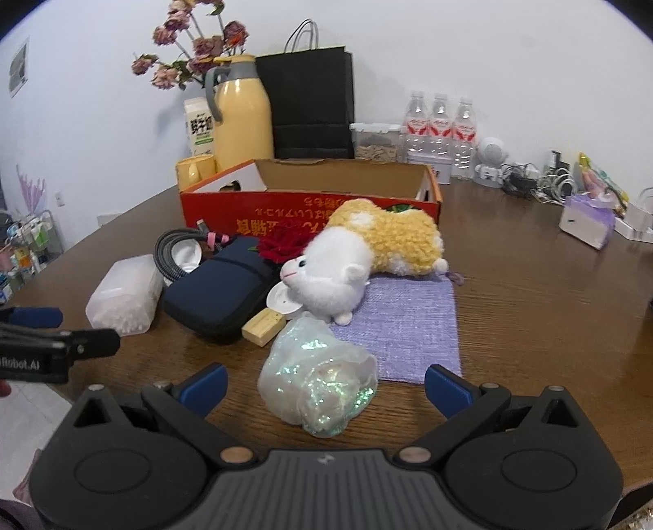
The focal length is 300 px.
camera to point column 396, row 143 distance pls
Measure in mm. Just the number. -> 619
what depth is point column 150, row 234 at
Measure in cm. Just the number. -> 44
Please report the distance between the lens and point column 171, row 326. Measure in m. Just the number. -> 0.25
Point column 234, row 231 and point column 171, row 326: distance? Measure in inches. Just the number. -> 7
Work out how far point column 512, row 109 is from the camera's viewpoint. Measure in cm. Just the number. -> 58
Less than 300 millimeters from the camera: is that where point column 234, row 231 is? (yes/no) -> No
